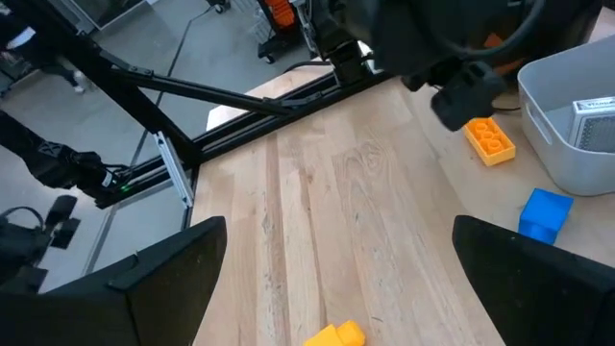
### The grey bin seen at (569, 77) is the target. How far do I shift sideways and vertically to align? Use centimetres. Format: JSON Positive means right and down.
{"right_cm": 28.3, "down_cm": -3.7}

### gripper pushed 20 cm where it points... still short of the orange block seen at (494, 147)? Format: JSON
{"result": true}

### What's the straight-line gap from fingertip to the blue block seen at (548, 207)? Use centimetres. Format: JSON
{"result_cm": 28.2}

### how far left-right is the orange block seen at (494, 147) relative to the hand
Use centimetres. Format: JSON Use signs: + is right.
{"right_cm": 21.3}

### Along the line the hand is pointing, how far ahead of the fingertips does the grey bin lie? Use centimetres. Format: JSON
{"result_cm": 26.8}

